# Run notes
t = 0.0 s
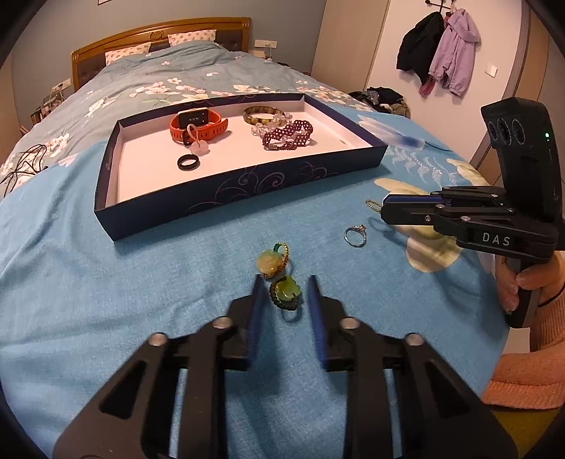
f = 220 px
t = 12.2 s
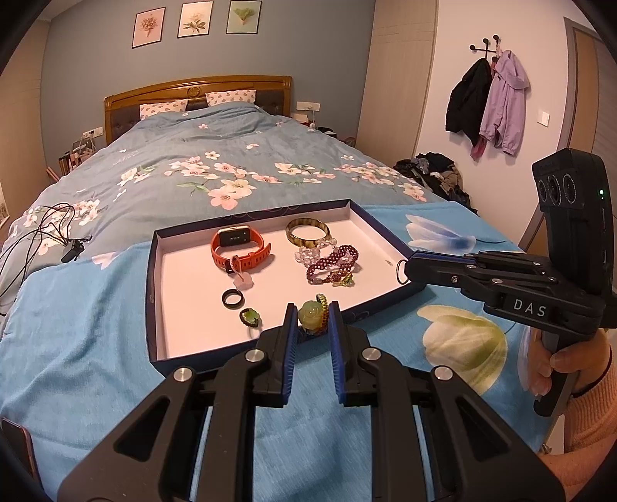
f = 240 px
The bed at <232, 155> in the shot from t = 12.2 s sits 85.9 centimetres from the camera.
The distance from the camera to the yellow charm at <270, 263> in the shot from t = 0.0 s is 13.2 centimetres.
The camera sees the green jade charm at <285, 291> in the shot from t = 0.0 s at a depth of 12.2 centimetres.
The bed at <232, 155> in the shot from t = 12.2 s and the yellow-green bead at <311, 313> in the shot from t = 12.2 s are 89.9 centimetres apart.
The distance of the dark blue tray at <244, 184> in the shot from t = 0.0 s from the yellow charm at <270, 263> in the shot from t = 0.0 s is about 6.7 centimetres.
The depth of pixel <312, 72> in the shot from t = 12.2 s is 190.4 centimetres.
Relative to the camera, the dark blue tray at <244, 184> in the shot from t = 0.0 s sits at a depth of 16.3 centimetres.
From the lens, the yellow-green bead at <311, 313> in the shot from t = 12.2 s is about 12.4 centimetres away.
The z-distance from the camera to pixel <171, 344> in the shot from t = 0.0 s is 6.5 centimetres.
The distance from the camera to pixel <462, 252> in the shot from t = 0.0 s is 17.6 centimetres.
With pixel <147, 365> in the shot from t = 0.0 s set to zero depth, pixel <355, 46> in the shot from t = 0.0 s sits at 144.2 centimetres.
